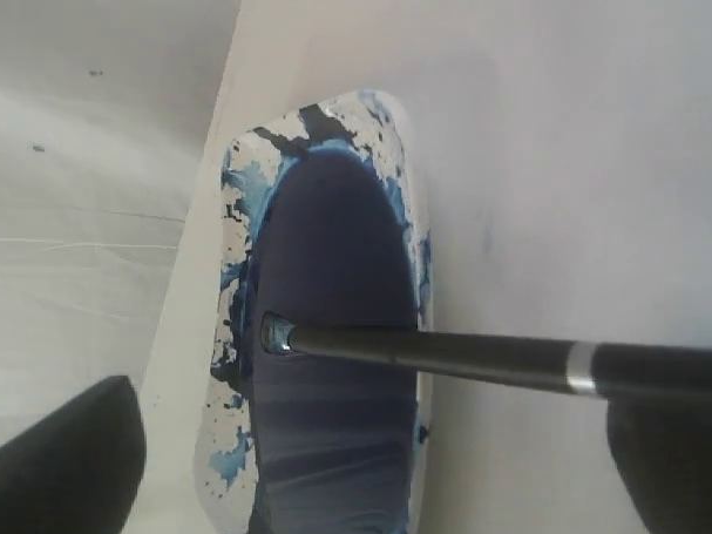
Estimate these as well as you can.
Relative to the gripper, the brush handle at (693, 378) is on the right.
